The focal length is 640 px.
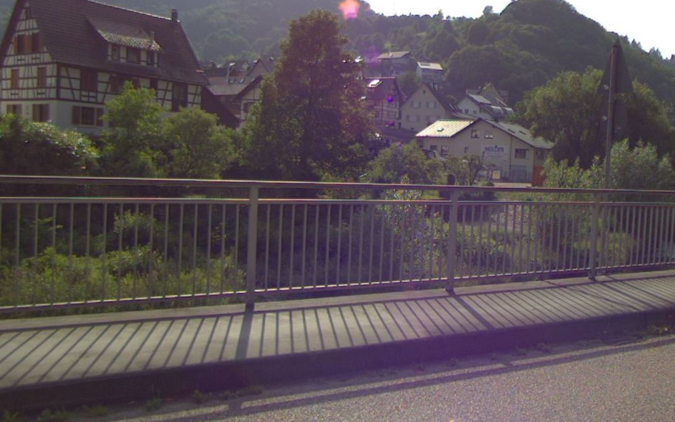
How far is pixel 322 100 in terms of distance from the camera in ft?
128

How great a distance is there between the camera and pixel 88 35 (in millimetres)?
53632

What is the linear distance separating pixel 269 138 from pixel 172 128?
5.79 metres

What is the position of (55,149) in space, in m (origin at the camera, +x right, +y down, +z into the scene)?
(-14.07, -3.04, 34.12)

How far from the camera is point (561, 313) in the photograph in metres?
6.51

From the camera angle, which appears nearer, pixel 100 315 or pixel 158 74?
pixel 100 315

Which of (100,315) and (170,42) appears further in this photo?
(170,42)

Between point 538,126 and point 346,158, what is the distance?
4318 centimetres

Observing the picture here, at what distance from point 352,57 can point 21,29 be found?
28864 millimetres

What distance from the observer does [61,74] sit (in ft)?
166

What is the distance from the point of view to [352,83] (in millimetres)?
41630

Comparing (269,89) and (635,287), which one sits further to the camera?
(269,89)

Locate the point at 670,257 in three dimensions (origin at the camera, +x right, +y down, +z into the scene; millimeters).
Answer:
(5092, 686, 9340)

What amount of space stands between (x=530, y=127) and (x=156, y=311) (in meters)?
60.6

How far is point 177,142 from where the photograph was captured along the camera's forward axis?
38.6 meters

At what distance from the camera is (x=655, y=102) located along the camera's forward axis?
69.5 metres

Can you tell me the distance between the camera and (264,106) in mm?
39853

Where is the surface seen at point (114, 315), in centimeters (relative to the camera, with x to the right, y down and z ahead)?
(-776, 349, 2383)

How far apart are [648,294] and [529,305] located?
1814mm

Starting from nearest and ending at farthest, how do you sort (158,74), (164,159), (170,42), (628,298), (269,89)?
(628,298) → (269,89) → (164,159) → (158,74) → (170,42)

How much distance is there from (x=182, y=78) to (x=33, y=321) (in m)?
37.1

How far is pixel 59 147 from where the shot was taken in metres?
34.2

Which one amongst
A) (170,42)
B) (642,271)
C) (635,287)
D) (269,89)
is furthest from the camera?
(170,42)
